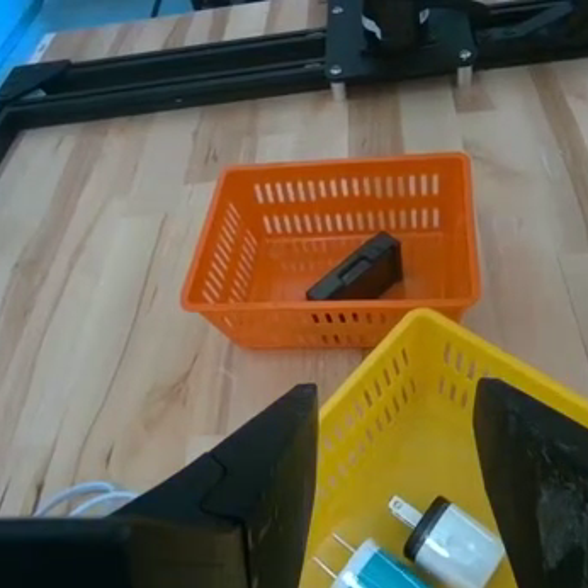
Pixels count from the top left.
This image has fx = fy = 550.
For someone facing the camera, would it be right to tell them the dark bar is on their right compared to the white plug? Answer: Yes
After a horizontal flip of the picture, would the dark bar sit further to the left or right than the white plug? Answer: Right
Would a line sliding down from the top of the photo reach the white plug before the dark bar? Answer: No
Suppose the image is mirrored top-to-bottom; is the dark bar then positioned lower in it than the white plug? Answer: Yes
